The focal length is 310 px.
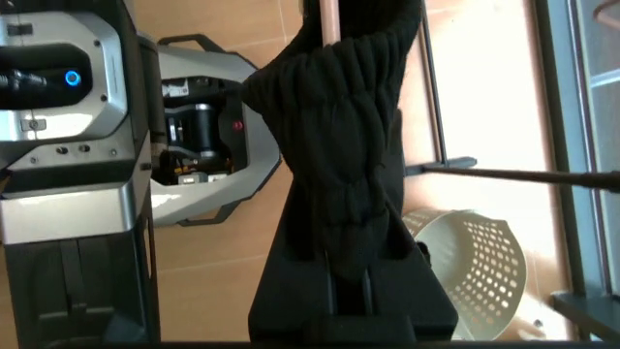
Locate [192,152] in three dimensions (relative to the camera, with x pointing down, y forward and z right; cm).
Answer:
(-6.1, 97.5, -37.0)

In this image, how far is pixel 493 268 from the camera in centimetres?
103.5

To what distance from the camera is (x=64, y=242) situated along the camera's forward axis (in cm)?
34.4

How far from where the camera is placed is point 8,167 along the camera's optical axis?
0.36m

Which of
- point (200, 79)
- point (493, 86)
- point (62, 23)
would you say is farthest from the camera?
point (493, 86)

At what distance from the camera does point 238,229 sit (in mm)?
1247

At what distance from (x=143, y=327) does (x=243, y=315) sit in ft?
3.27

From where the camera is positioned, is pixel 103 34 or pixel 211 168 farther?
pixel 211 168

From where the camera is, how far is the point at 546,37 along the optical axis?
3.773 ft

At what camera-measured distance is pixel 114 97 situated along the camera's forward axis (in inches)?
14.07

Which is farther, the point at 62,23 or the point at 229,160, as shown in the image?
the point at 229,160

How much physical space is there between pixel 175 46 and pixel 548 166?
1435 mm

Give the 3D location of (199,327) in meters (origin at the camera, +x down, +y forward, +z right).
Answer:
(0.643, 1.273, -0.461)

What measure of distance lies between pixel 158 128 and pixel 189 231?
0.87 metres

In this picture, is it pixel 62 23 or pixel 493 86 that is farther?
pixel 493 86

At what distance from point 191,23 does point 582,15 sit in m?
1.43

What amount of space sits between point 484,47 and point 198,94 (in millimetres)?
1067

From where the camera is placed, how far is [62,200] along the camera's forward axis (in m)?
0.34

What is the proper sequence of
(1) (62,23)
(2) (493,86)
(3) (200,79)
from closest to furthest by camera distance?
(1) (62,23)
(3) (200,79)
(2) (493,86)

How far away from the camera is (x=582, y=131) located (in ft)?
3.76

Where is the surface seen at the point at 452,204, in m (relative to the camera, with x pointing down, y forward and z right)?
(0.126, 1.221, 0.560)

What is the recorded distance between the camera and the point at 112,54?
0.36 m

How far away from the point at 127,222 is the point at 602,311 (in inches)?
58.96
